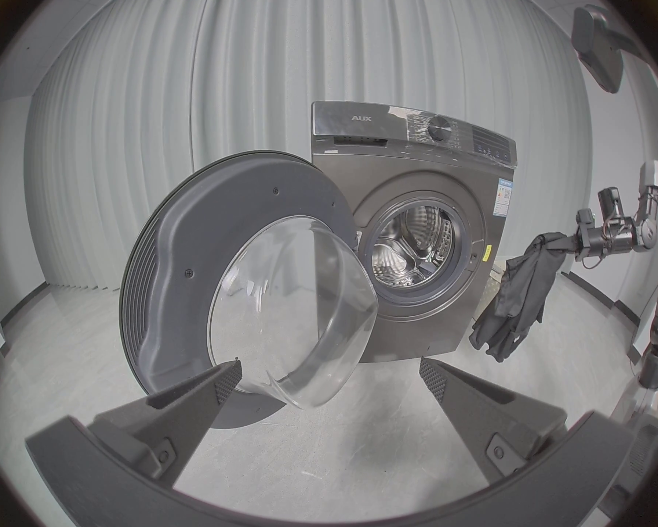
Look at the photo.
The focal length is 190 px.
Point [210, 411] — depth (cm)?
6.3 cm.
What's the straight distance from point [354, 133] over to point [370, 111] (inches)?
roughly 2.8 in
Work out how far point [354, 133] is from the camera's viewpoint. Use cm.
Roughly 36.8 cm from the viewpoint.
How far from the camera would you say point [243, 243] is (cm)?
Around 19.2 cm.
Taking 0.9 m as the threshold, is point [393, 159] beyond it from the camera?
No
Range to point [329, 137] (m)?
Close to 0.377 m.
